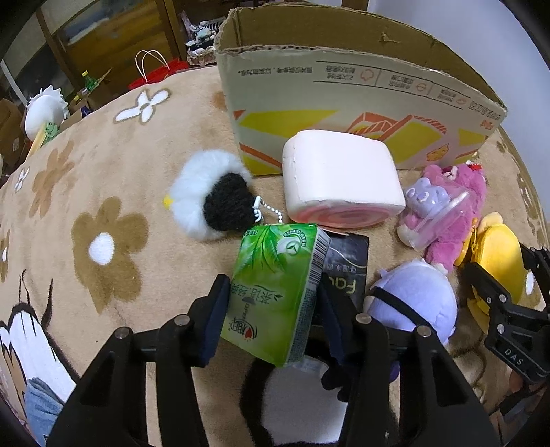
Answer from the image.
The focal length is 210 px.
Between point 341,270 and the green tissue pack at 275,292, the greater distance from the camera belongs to point 341,270.
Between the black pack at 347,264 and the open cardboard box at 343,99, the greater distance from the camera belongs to the black pack.
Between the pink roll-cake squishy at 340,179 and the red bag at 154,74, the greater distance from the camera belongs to the red bag.
